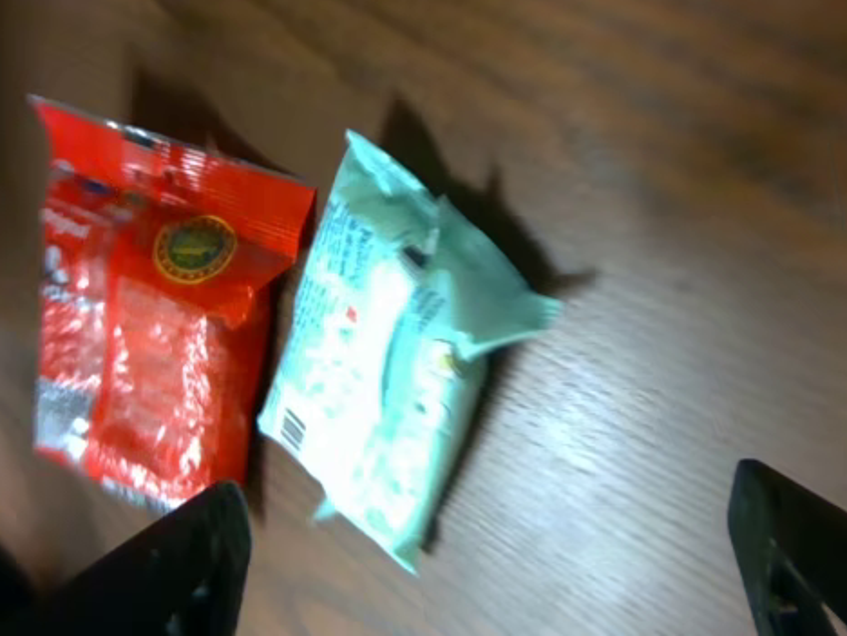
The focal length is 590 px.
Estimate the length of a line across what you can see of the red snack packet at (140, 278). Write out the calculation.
Actual size ≈ 13.8 cm
Edges: (90, 477), (175, 143)
Size in the image = √((175 − 90)² + (477 − 143)²) = 345 px
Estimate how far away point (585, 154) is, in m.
0.161
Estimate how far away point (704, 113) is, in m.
0.145
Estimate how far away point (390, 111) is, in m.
0.186
